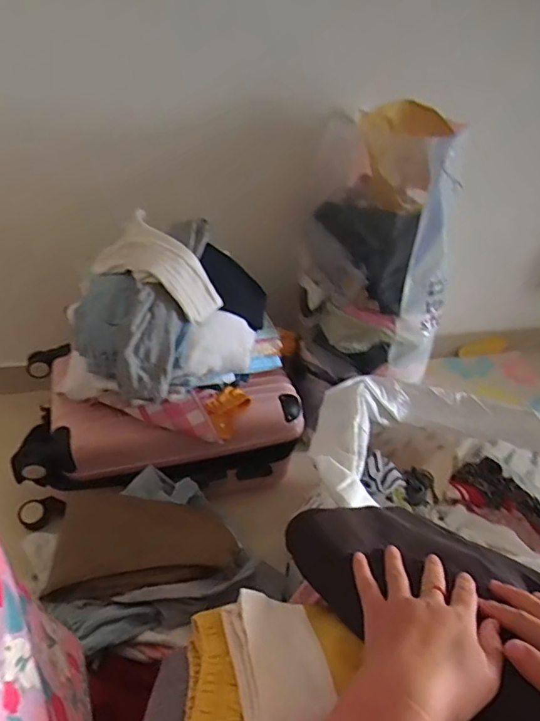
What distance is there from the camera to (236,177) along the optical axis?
1.30 metres

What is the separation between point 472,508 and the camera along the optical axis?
1100mm

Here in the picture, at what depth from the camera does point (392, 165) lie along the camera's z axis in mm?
1144

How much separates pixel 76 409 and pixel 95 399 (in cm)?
4.6

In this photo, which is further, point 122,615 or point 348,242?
point 348,242

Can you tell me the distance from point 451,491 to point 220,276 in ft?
2.19

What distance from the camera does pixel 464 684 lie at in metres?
0.31

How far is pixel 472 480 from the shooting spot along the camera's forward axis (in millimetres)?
1102

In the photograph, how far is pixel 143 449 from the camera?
3.315ft

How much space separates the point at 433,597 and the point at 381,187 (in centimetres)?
84.6

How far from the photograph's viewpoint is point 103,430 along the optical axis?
99.2 cm

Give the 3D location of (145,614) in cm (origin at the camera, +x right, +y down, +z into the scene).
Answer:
(-19.4, 39.7, 78.7)

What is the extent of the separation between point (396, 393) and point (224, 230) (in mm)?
743

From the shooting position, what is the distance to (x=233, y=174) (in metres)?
1.30

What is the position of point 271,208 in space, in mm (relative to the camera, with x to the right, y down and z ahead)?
(4, -393, 1301)

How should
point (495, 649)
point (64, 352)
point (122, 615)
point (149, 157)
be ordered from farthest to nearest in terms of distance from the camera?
point (149, 157) > point (64, 352) > point (122, 615) > point (495, 649)

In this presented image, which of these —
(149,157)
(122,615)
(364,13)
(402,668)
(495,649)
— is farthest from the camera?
(149,157)

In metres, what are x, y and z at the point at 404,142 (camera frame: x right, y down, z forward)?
(0.285, -0.463, 1.067)

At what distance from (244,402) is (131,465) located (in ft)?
0.87

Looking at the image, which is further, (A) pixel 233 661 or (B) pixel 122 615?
(B) pixel 122 615

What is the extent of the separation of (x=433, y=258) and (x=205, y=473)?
25.25 inches

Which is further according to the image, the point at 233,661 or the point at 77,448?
the point at 77,448

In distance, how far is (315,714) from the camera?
1.087ft
